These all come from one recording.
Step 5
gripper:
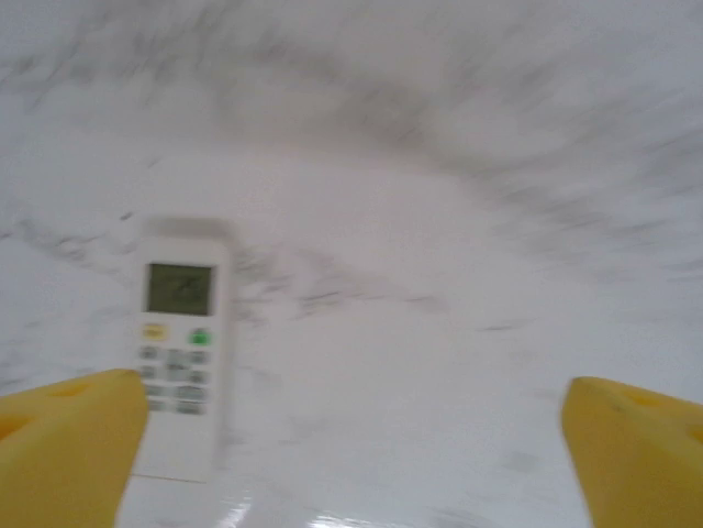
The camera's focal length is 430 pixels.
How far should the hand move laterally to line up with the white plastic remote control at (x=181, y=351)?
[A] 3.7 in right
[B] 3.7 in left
[B] 3.7 in left

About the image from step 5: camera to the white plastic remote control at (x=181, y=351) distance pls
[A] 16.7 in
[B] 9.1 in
[B] 9.1 in

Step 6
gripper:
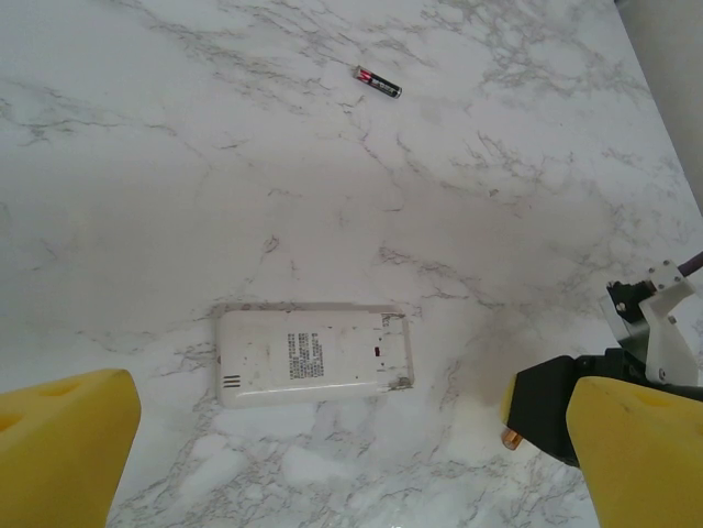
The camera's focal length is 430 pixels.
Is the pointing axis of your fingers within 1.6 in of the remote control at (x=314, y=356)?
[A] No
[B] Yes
[A] No

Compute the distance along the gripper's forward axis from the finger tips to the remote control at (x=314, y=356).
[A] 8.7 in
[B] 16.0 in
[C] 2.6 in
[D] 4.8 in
[D] 4.8 in

